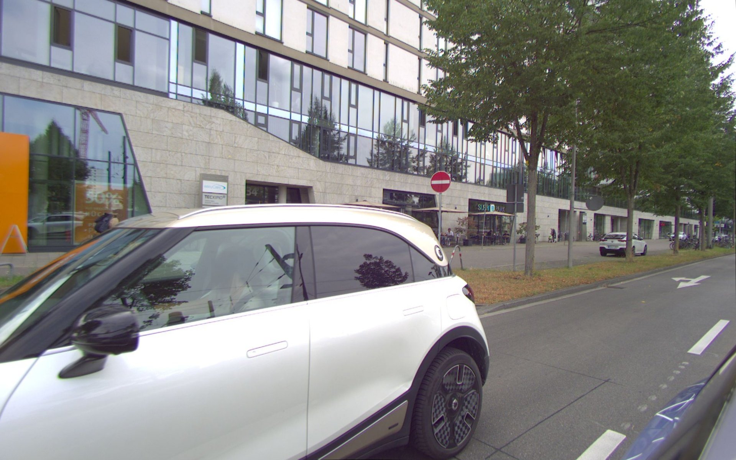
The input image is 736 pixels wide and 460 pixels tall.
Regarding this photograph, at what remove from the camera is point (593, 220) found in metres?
49.2

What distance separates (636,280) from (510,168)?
25497mm

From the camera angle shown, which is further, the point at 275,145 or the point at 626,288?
the point at 275,145

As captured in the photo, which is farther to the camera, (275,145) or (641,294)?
(275,145)

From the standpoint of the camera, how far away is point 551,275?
11628 millimetres

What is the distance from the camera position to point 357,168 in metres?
23.7

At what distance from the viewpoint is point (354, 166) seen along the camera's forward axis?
928 inches

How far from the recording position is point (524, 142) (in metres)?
11.4

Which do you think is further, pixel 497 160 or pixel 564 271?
pixel 497 160

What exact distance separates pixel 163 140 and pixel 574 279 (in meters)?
16.6

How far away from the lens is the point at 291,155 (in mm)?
20679

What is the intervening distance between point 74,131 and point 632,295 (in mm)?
19072

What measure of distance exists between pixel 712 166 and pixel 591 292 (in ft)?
61.4

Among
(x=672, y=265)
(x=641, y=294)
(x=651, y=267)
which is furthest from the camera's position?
(x=672, y=265)

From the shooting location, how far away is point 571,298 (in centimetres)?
866

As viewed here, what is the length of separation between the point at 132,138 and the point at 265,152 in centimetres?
598

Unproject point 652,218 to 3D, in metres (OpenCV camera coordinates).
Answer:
(52.09, -1.18, 68.46)

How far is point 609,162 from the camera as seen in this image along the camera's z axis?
19218mm

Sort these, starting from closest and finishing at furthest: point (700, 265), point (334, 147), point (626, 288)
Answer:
1. point (626, 288)
2. point (700, 265)
3. point (334, 147)

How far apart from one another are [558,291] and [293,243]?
875 cm

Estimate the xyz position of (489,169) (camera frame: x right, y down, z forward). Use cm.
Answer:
(1198, -513, 3606)

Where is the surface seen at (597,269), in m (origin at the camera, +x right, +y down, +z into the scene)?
(8.32, 1.49, 13.50)

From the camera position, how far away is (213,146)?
18.0 meters
